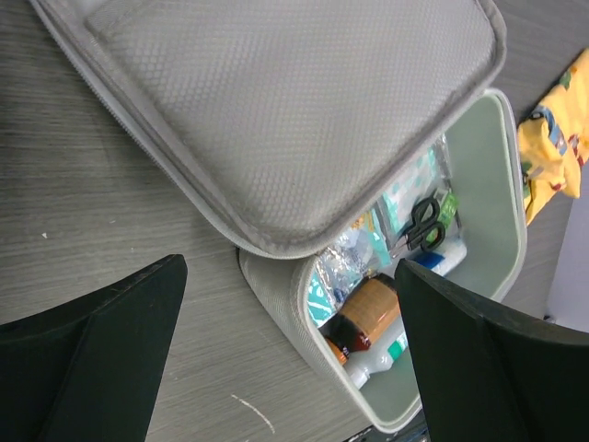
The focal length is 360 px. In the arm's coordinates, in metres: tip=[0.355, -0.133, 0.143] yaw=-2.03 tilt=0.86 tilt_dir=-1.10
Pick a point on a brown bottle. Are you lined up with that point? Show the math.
Brown bottle: at (371, 308)
Going straight down, the gripper lands at: (232, 235)
Error right in the image ~ 0.153 m
Error up in the image ~ -0.101 m
Image right, in the arm's axes = (cos(yaw), sin(yaw)) = (cos(-2.03), sin(-2.03)) = (-0.443, -0.896)
Image up, in the arm's axes = (-sin(yaw), cos(yaw)) = (0.896, -0.443)
Move = error right * image right + error up * image up = 0.153 * (-0.443, -0.896) + (-0.101) * (0.896, -0.443) = (-0.158, -0.092) m
Target = tip + move = (0.355, -0.133) + (-0.158, -0.092) = (0.197, -0.225) m
Distance to move = sqrt((-0.158)**2 + (-0.092)**2) = 0.183 m
Lined up (within 0.02 m)? 0.183 >= 0.02, so no
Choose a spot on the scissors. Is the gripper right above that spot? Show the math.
Scissors: at (414, 238)
Going straight down, the gripper lands at: (232, 235)
Error right in the image ~ 0.220 m
Error up in the image ~ -0.047 m
Image right, in the arm's axes = (cos(yaw), sin(yaw)) = (cos(-2.03), sin(-2.03)) = (-0.443, -0.896)
Image up, in the arm's axes = (-sin(yaw), cos(yaw)) = (0.896, -0.443)
Move = error right * image right + error up * image up = 0.220 * (-0.443, -0.896) + (-0.047) * (0.896, -0.443) = (-0.140, -0.176) m
Target = tip + move = (0.355, -0.133) + (-0.140, -0.176) = (0.215, -0.309) m
Distance to move = sqrt((-0.140)**2 + (-0.176)**2) = 0.225 m
Lined up (within 0.02 m)? 0.225 >= 0.02, so no
